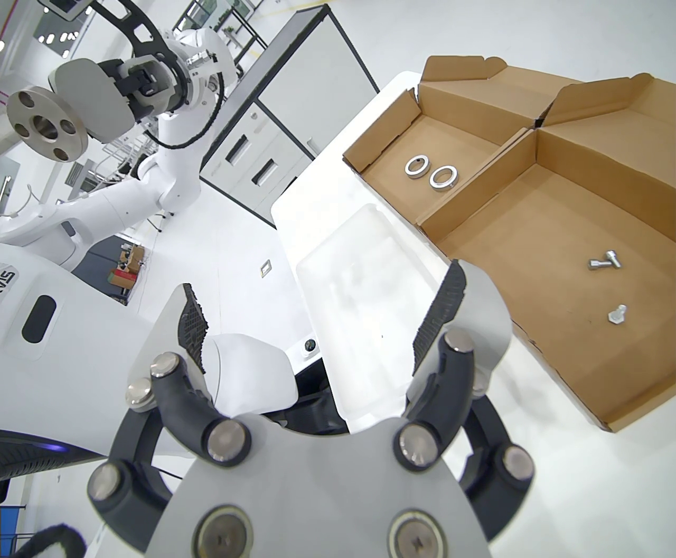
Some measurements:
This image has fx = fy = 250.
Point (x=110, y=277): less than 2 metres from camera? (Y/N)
N

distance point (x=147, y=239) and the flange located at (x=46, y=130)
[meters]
6.90

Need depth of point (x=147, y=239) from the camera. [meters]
5.88

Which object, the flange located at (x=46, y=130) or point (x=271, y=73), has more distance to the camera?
point (x=271, y=73)

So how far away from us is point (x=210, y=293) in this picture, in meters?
3.01

